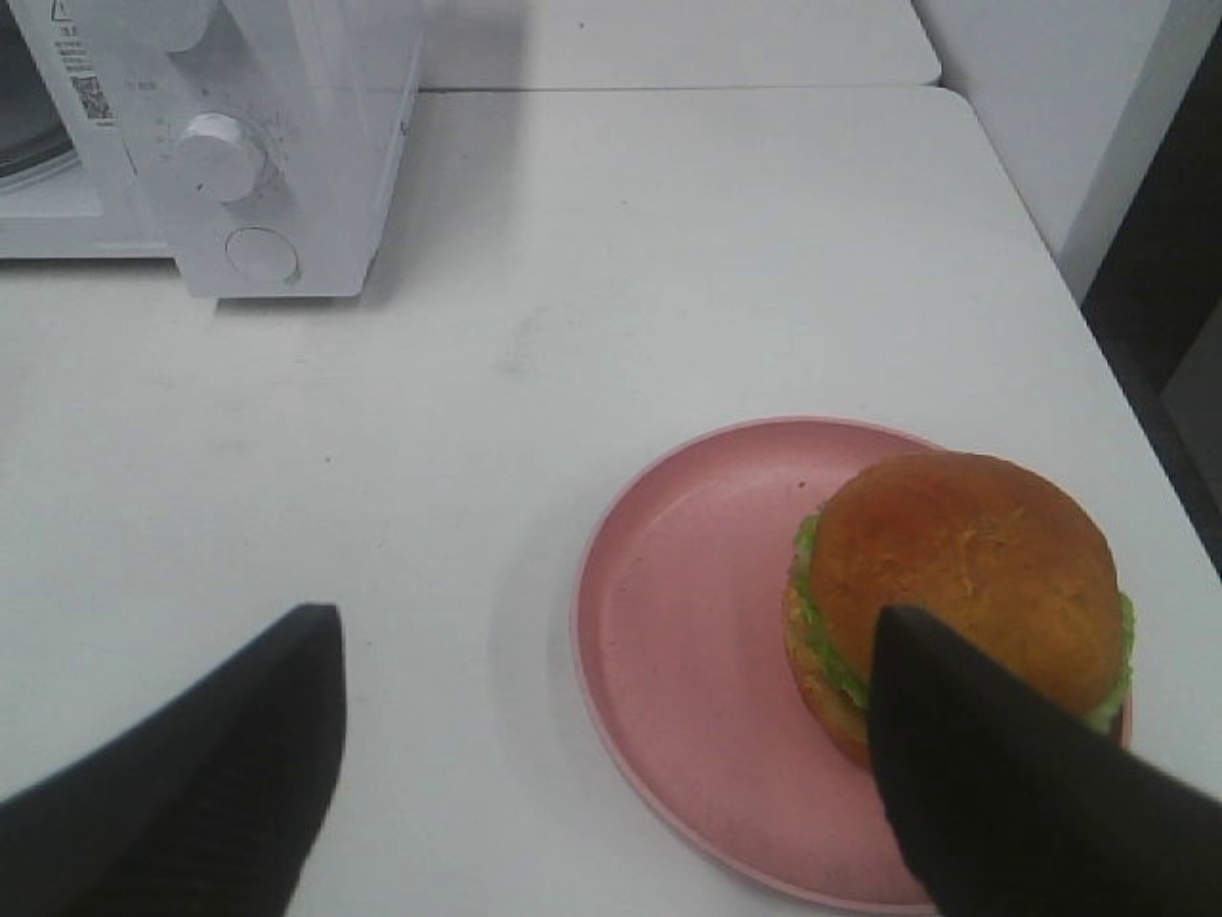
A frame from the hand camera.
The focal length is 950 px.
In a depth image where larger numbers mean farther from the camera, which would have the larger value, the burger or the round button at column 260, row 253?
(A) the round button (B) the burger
(A)
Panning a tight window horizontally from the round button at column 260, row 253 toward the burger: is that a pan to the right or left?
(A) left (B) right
(B)
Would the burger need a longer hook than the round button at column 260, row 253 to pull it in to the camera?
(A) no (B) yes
(A)
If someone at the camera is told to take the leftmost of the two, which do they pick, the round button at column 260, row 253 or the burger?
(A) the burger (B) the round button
(B)
